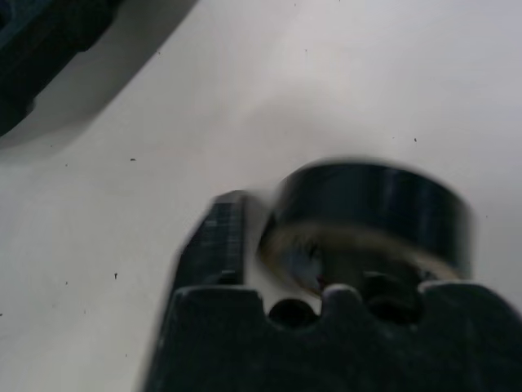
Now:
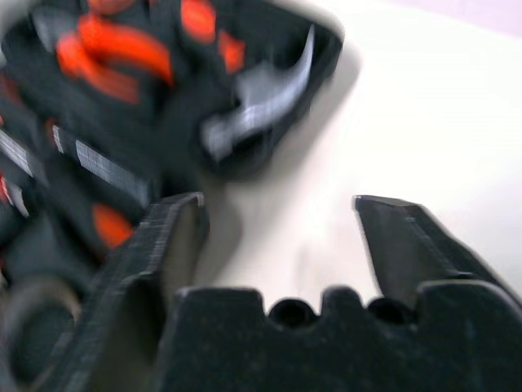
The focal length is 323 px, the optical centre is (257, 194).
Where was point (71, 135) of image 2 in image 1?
out of view
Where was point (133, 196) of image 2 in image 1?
out of view
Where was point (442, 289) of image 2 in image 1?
on the gripper
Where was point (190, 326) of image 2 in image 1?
on the gripper
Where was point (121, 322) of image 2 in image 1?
on the gripper
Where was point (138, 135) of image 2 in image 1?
out of view
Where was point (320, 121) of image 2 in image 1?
out of view
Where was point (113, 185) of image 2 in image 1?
out of view
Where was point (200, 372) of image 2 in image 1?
on the gripper
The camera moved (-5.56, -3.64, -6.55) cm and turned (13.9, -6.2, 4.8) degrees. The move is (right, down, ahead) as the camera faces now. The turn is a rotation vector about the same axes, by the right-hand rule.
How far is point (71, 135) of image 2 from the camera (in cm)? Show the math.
In image 1: out of view, so can't triangulate
Depth ≈ 20.4 cm
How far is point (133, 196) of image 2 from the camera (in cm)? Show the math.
In image 1: out of view, so can't triangulate
Depth ≈ 18.6 cm
